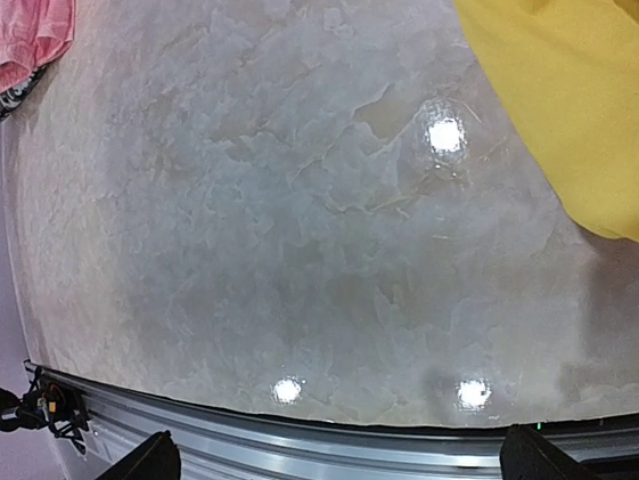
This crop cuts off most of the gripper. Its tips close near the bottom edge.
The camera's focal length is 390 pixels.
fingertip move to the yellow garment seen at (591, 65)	Right by 2.9 in, then up by 4.0 in, then forward by 1.6 in
